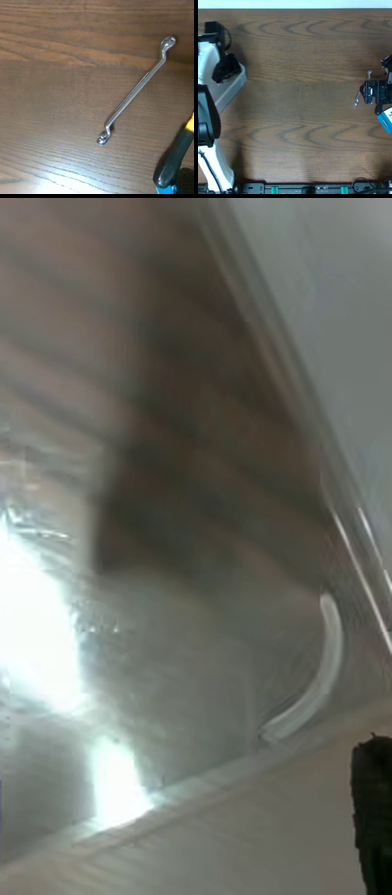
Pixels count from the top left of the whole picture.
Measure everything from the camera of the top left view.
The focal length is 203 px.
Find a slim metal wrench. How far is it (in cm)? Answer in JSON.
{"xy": [136, 92], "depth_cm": 26.7}
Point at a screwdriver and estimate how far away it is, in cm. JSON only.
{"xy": [182, 146], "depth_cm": 23.8}
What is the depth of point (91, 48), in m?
0.286
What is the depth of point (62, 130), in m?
0.289
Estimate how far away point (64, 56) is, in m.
0.295
